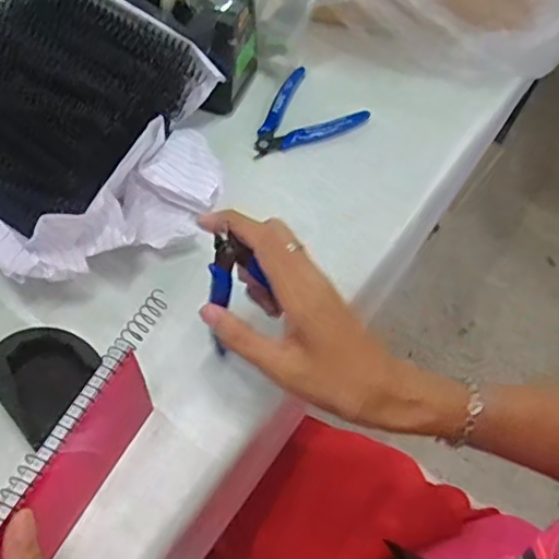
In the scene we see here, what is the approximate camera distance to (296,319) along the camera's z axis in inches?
14.58

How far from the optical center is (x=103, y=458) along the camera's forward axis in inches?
14.19

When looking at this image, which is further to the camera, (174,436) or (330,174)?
(330,174)

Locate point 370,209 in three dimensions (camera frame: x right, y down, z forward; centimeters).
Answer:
(7.9, -6.3, 56.0)

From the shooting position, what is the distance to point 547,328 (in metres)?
1.31

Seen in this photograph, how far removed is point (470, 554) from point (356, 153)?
332mm

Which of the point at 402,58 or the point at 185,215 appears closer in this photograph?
the point at 185,215

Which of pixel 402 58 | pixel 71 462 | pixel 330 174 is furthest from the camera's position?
pixel 402 58

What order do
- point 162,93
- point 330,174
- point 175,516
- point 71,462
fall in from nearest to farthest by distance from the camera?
1. point 71,462
2. point 175,516
3. point 162,93
4. point 330,174

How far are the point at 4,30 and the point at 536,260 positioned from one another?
47.64 inches

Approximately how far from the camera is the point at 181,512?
0.39 meters

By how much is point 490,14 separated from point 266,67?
0.21m

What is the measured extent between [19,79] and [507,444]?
414 mm

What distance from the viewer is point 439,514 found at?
1.777 feet

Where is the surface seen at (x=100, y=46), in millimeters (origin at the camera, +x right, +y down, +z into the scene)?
(-140, -183, 476)

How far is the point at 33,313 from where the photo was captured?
444 mm

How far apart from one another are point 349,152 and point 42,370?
32.4cm

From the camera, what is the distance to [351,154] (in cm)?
56.7

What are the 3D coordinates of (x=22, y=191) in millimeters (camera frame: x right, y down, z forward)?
(-185, -63, 436)

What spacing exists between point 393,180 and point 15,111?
324mm

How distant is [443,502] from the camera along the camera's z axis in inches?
22.10

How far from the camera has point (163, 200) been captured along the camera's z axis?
0.50m

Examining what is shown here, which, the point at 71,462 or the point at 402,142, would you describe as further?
the point at 402,142
